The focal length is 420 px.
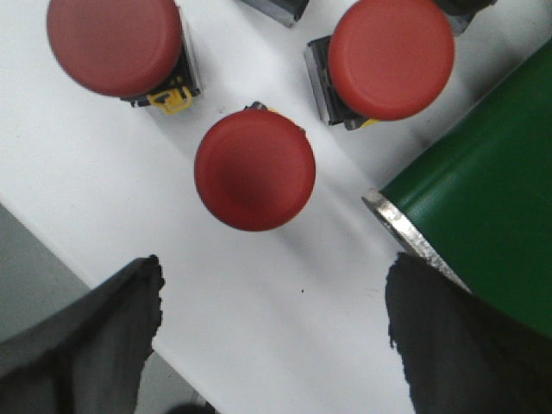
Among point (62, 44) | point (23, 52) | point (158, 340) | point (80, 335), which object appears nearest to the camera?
point (80, 335)

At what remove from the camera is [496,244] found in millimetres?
144

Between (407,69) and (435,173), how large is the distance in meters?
0.036

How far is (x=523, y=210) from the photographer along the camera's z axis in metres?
0.143

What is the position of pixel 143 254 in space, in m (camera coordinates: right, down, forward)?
(-0.065, 0.032, 0.208)

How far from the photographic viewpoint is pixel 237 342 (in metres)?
0.218

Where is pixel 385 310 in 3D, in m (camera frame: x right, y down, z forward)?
(0.056, 0.064, 0.221)

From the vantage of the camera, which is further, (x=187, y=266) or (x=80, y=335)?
(x=187, y=266)

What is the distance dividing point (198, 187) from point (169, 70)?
0.120 feet

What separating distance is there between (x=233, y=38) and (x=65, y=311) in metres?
0.148

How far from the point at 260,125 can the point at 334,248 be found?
0.344 ft

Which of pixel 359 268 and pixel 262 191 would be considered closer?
pixel 262 191

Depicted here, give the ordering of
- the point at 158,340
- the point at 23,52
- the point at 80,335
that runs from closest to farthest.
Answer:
the point at 80,335
the point at 23,52
the point at 158,340

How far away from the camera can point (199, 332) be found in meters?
0.216

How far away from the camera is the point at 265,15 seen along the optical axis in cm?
19.6

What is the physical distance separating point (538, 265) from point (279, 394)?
0.143 meters

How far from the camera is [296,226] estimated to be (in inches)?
8.33

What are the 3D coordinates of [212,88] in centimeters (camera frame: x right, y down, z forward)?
(-3.0, -4.7, 20.0)

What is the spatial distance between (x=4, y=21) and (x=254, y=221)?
15.4cm

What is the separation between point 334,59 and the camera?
5.09 inches

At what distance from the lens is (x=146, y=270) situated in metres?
0.111

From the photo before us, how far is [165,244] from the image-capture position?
0.684 ft

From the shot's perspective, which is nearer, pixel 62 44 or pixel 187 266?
pixel 62 44
